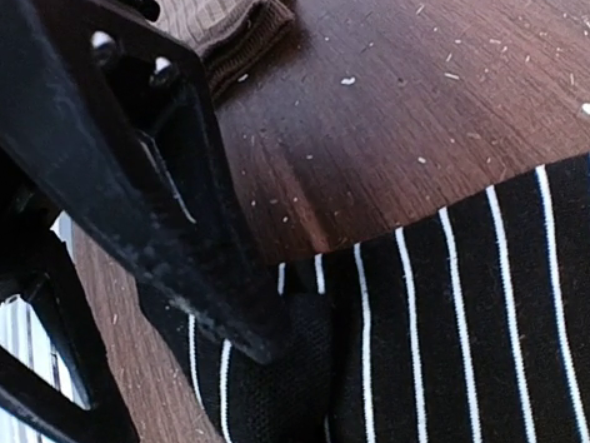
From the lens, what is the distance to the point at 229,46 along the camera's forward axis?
0.16 m

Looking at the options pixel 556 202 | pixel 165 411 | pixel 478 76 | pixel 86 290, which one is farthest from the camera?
pixel 86 290

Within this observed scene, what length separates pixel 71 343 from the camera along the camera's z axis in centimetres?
10.4

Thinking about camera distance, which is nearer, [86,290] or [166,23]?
[86,290]

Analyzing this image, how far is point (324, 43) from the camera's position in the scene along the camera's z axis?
141mm

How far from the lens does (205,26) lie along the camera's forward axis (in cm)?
17.4

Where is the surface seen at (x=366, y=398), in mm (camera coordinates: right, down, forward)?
(16, 39, 87)

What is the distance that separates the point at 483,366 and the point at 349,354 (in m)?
0.03

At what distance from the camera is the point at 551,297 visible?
7.4 centimetres

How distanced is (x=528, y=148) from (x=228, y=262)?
7.5 cm

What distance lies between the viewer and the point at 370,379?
88 millimetres

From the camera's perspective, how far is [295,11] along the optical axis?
0.512 ft

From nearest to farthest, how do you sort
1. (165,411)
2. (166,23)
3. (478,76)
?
(478,76) < (165,411) < (166,23)

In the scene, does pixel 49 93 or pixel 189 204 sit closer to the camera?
pixel 49 93

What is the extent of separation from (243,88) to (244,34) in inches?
0.85

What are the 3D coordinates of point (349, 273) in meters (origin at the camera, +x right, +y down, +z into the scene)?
(0.013, 0.012, 0.101)

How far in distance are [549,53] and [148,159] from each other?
0.10 meters

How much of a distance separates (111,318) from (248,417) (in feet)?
0.34

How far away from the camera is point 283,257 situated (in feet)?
0.40

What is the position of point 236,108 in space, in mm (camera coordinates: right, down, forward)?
(-22, -43, 156)

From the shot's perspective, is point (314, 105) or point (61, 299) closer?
point (61, 299)

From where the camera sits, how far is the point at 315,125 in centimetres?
13.1

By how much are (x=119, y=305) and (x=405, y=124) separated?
0.421 feet
